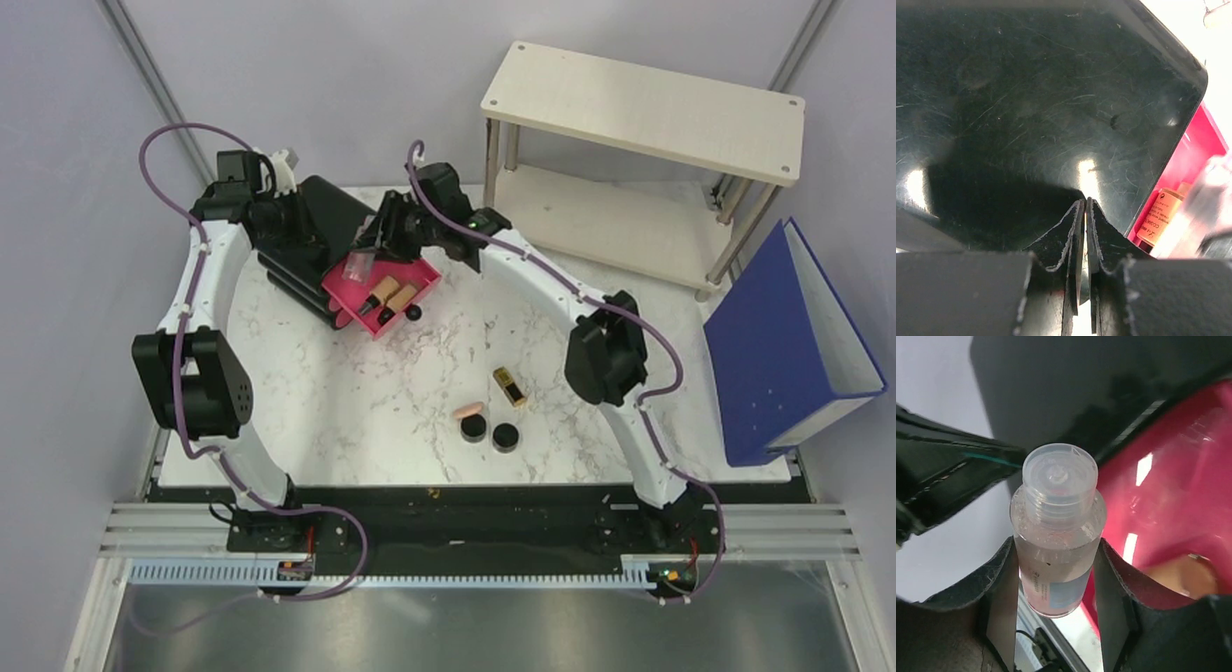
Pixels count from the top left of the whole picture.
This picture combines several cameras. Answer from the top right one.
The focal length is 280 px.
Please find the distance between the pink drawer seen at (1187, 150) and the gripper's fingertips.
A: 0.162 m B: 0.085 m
A
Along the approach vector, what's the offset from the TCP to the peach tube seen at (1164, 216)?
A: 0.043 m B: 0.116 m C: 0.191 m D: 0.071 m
A
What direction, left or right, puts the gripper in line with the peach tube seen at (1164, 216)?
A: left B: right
B
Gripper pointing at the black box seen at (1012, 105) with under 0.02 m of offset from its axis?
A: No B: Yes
A
